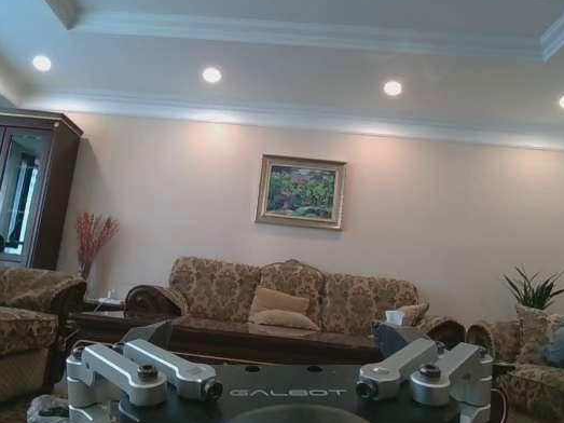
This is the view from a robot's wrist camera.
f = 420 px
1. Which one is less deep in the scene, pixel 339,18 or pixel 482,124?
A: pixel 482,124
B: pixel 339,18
B: pixel 339,18
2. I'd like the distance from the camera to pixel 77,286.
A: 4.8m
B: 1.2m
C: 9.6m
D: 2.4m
D: 2.4m
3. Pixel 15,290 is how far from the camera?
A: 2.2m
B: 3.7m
A: 2.2m
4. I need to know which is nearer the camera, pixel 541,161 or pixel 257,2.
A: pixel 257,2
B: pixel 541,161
A: pixel 257,2
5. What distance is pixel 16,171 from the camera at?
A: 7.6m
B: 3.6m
B: 3.6m
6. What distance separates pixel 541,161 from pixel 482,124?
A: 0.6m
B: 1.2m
A: 0.6m
